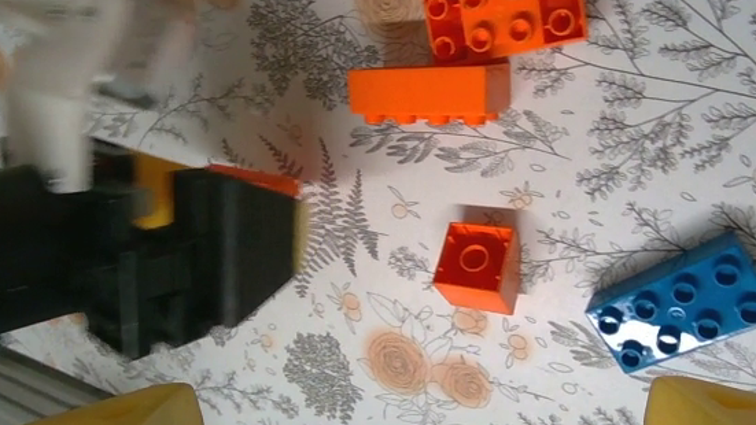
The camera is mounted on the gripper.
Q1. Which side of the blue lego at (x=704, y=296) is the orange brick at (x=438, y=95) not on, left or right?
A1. Right.

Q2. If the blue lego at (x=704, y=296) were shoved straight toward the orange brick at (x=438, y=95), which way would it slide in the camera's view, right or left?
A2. Left.

